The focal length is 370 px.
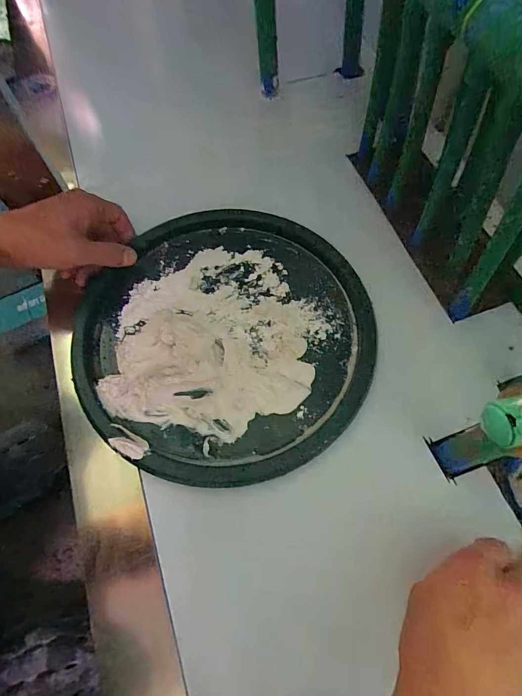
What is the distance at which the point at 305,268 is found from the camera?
41.3cm

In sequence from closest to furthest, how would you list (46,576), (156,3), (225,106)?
(46,576)
(156,3)
(225,106)

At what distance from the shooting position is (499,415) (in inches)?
7.76

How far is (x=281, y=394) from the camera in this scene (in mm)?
355

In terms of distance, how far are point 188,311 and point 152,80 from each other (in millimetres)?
1078

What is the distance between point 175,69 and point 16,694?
1.29m

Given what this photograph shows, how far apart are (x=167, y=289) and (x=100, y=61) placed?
1.15 metres

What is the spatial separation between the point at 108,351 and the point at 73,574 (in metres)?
0.35

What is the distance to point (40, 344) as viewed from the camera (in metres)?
0.61

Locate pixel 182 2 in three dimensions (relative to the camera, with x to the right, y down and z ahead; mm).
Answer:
(-176, -771, 815)

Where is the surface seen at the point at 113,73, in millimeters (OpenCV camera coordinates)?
(-468, -875, 1163)

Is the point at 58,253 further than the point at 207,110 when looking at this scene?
No

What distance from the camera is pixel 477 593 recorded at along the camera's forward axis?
0.23 meters

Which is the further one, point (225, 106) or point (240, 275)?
point (225, 106)

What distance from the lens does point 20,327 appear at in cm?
59.8

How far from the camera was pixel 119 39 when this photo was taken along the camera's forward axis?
1033 mm

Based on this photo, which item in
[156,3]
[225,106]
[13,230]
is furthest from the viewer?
[225,106]

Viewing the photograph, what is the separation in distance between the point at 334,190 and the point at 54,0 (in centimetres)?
101.0

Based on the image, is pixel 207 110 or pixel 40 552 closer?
pixel 40 552

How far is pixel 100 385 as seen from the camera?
35.5 centimetres

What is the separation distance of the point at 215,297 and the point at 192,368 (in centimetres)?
8.8

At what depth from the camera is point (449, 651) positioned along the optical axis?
0.694 ft

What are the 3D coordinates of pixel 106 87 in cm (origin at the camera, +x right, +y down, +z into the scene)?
(-51.4, -86.8, 121.5)
